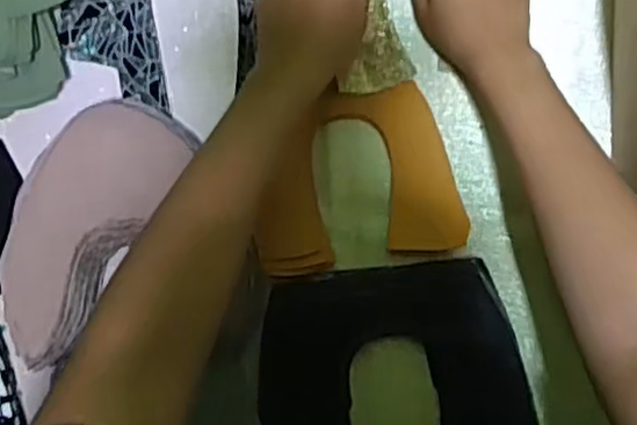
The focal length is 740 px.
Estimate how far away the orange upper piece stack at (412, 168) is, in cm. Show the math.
Opposite edges: (257, 248), (467, 214)
True span ≈ 15.8 cm
Apparent span = sqrt((467 - 257)^2 + (248 - 214)^2) = 213 px
Distance = focal length * true span / apparent span = 740 * 15.8 / 213 = 54.9 cm
